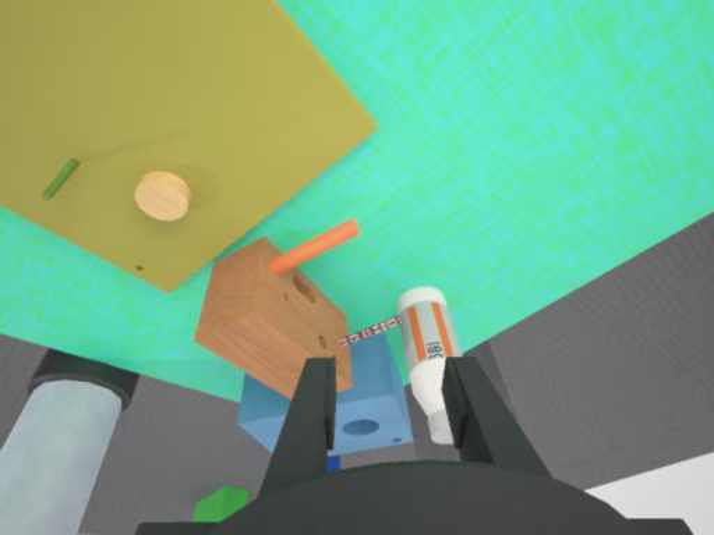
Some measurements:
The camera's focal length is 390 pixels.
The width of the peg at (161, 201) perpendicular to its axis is 2.9 cm.
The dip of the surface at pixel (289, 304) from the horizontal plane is 89°.
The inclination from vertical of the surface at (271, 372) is 90°.
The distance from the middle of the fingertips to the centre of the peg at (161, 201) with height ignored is 12.1 cm.
